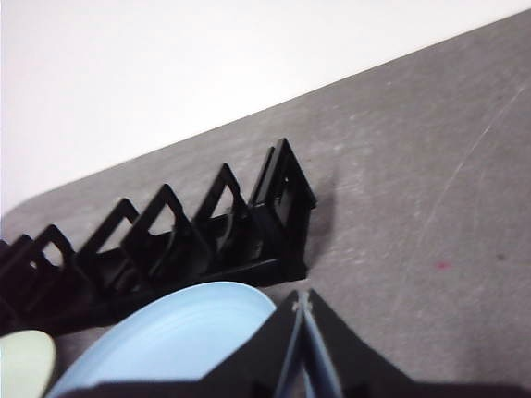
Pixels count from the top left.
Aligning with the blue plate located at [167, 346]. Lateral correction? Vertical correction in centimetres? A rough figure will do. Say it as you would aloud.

Left eleven centimetres / down fifteen centimetres.

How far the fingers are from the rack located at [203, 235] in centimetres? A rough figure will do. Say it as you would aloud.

Twenty-two centimetres.

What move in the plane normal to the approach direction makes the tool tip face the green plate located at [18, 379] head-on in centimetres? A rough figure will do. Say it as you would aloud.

Left twenty-seven centimetres / down twenty-one centimetres.

